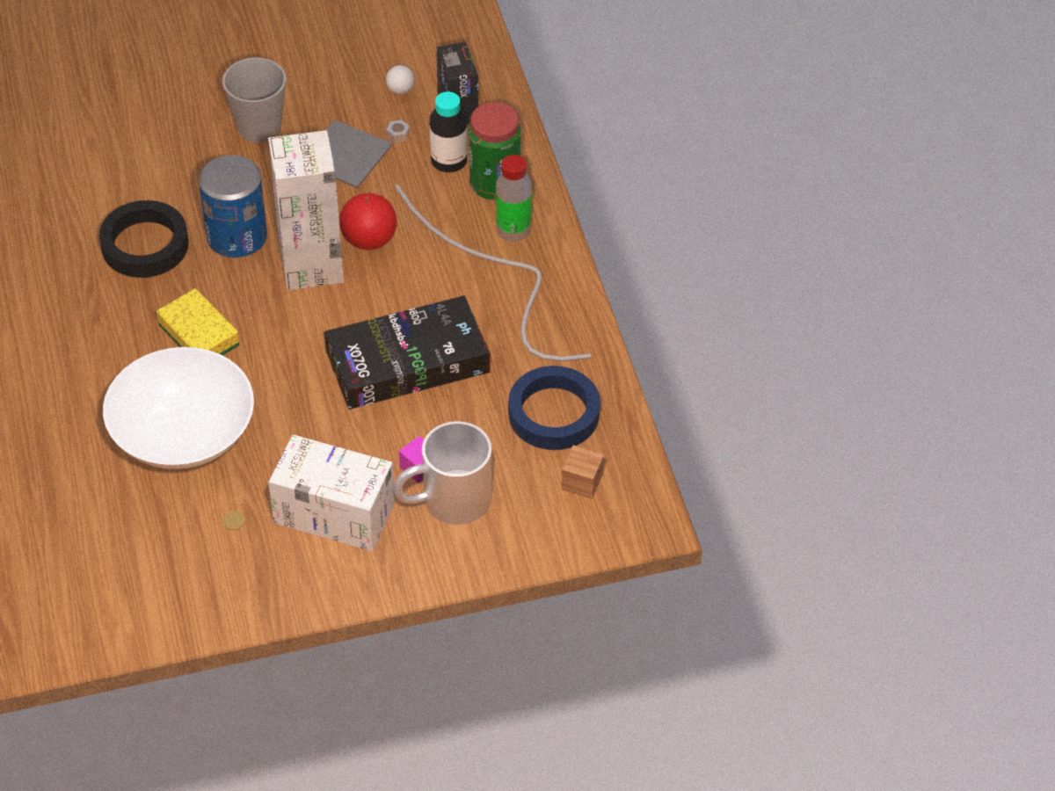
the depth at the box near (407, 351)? roughly 2.83 metres
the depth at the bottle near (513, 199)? roughly 2.93 metres
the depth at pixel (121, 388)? roughly 2.79 metres
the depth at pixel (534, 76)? roughly 4.33 metres
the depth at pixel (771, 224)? roughly 4.11 metres
